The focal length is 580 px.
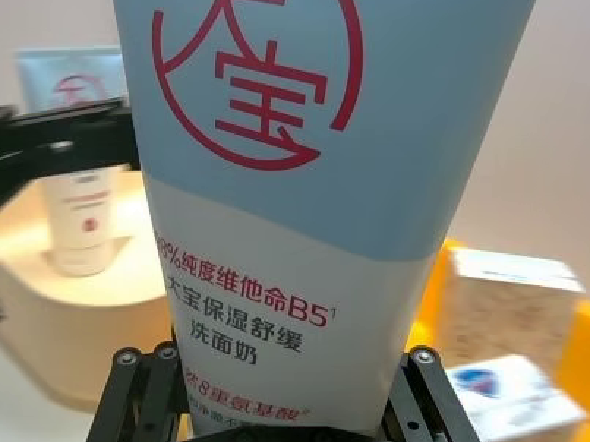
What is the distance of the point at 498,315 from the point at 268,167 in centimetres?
25.7

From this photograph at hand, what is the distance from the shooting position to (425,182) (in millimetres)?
89

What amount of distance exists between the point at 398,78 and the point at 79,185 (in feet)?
1.231

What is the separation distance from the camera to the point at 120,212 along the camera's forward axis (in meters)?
0.548

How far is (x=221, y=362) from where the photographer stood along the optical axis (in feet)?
0.395

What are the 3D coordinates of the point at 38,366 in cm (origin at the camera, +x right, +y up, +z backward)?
(-15.1, -8.6, -32.8)

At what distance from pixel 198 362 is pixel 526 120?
0.382 meters

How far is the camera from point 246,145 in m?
0.089

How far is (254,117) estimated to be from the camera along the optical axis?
3.38 inches

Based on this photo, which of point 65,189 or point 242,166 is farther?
point 65,189

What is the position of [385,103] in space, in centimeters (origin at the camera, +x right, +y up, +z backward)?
(1.2, 1.6, -8.1)

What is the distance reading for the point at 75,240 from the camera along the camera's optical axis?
42.6 cm

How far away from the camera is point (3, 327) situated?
0.350 metres

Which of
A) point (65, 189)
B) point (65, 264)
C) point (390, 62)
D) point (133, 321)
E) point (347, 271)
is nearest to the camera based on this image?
point (390, 62)

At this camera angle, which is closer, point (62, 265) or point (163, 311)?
point (163, 311)

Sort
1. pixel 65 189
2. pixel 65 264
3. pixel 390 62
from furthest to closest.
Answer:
pixel 65 264, pixel 65 189, pixel 390 62

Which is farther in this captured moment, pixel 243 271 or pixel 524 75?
pixel 524 75

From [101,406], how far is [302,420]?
49 millimetres

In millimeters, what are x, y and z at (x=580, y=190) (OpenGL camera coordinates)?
(201, 22, -427)

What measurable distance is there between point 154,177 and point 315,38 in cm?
4.3

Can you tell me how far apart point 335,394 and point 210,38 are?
76 millimetres

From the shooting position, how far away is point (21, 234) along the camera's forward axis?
46.5cm

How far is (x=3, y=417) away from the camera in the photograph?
31.4cm
